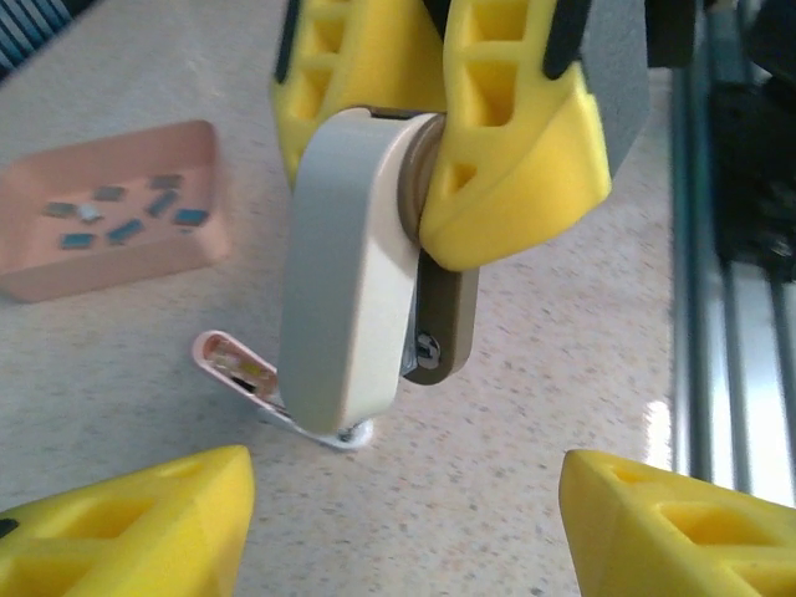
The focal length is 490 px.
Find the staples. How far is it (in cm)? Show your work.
Location: (124, 231)
Endpoints: (108, 241), (142, 223)
Size in the image = √((142 − 108)² + (241 − 223)²) = 38 px
Real size ≈ 3.0 cm
Distance from the camera = focal length × real size / size in the image = 490 × 3.0 / 38 = 38.7 cm
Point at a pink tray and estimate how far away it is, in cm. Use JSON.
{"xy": [124, 275], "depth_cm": 35.9}
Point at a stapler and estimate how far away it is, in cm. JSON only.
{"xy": [337, 286], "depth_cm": 8.7}
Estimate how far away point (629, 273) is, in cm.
33.7
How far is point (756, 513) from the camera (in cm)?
6.6
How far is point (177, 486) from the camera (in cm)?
7.3
